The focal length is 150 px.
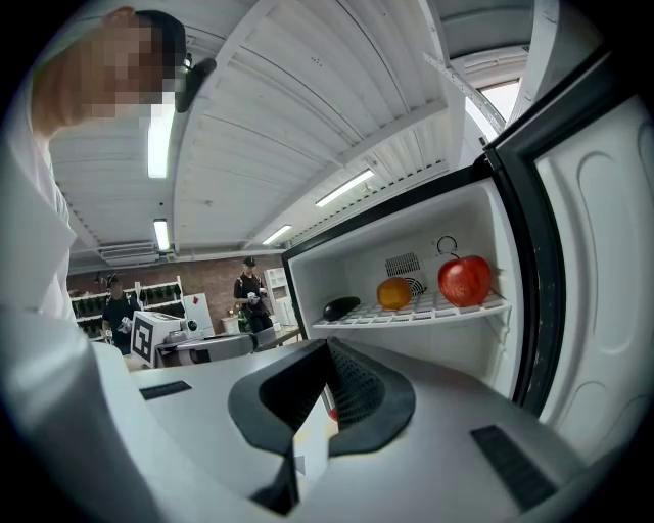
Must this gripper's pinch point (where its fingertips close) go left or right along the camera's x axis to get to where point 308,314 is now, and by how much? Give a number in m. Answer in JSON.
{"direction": "left", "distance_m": 0.037}

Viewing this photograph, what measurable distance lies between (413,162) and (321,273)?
3.383 m

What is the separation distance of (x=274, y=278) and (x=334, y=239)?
15.912ft

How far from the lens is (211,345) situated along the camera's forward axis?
145mm

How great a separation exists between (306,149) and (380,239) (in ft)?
7.014

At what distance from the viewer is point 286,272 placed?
353 mm

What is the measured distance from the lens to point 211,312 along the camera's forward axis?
130.99 inches

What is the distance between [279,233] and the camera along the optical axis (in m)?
3.673

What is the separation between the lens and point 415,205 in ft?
0.575

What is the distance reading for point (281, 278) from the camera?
4894 millimetres

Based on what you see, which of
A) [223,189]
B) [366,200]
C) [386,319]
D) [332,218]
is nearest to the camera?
[386,319]

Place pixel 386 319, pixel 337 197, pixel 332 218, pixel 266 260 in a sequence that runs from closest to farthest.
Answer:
pixel 386 319 → pixel 337 197 → pixel 332 218 → pixel 266 260

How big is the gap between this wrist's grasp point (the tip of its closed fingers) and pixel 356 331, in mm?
390

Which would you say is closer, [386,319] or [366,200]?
[386,319]

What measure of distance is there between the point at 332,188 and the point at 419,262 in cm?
274.5

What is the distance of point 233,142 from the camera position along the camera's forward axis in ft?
4.363

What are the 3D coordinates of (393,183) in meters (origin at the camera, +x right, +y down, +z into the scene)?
(1.555, -1.835, 3.229)

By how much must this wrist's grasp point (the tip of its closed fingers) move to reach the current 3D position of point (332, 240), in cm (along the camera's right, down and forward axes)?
(1.6, -8.9, 15.4)

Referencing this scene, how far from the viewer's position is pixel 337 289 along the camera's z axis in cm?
43.0

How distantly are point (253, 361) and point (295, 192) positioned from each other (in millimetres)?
3039

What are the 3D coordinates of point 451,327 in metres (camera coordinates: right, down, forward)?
(0.310, 0.165, 0.308)

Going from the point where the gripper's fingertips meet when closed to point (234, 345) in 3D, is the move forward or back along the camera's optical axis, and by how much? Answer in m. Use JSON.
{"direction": "forward", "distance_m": 0.050}

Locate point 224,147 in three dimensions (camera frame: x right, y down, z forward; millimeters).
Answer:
(-1196, -1322, 1345)

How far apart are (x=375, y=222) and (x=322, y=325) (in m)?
0.231

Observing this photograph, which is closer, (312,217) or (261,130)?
(261,130)

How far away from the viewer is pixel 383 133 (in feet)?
5.334

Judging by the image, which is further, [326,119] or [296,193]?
[296,193]
